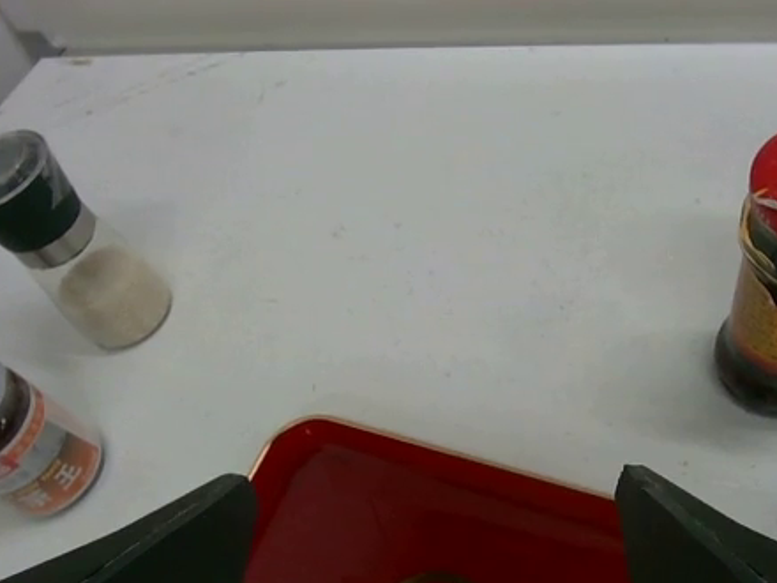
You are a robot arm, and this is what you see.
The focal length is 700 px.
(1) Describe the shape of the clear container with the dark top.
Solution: It is a roughly cylindrical container with a round base.
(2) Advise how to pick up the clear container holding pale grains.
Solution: Grip its body gently and keep it upright.
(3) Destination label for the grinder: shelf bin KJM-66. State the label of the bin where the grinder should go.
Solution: KJM-66
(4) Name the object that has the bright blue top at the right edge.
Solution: The top is red, not blue; it's a bottle or jar.
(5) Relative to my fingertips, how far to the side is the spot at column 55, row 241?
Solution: 8.7 in left
